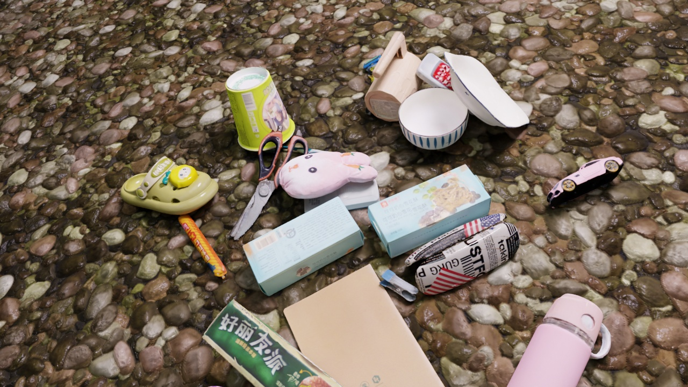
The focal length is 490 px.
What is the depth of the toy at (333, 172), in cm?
81.5
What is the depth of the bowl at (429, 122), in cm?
84.6
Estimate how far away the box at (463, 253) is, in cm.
71.2
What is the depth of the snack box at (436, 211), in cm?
75.5
